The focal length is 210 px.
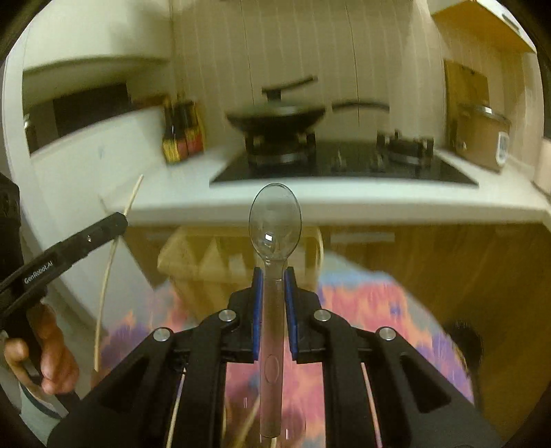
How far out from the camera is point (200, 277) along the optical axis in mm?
204

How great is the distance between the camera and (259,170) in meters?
0.531

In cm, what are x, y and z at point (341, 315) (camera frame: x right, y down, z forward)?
(10.4, 14.1, 29.4)

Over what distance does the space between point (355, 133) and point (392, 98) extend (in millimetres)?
252

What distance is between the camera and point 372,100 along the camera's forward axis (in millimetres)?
719

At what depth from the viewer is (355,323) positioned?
10.96 inches

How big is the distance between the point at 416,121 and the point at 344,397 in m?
1.055

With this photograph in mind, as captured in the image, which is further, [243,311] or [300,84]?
[300,84]

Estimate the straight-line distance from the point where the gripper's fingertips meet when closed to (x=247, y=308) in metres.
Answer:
0.046

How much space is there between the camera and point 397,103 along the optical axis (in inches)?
27.54

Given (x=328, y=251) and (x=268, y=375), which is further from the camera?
(x=328, y=251)

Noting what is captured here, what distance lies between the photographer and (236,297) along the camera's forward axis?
9.2cm

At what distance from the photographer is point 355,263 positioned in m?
0.465

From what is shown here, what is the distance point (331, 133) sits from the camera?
83.9 cm

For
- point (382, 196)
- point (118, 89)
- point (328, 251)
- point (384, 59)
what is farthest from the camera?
point (118, 89)

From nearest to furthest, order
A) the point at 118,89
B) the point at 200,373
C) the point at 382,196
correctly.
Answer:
the point at 200,373, the point at 382,196, the point at 118,89

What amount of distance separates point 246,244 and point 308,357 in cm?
20.8

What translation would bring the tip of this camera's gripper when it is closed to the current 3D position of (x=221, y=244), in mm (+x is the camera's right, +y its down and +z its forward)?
(-70, -9, 143)

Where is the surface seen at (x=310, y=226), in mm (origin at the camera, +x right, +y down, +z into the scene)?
(72, 4, 414)

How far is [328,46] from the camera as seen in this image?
0.618m

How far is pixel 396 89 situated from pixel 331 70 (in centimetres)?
29.5

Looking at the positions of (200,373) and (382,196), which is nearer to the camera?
(200,373)

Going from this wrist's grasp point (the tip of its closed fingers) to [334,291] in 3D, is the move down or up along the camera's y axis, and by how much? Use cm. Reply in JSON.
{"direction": "down", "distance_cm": 7.6}

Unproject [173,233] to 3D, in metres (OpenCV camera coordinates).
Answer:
(-0.258, 0.023, 0.496)

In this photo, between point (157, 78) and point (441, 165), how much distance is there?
1247mm

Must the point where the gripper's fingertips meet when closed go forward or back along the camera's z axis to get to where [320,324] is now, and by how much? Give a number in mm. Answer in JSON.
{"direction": "back", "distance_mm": 56}

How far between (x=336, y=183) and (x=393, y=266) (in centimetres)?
25.3
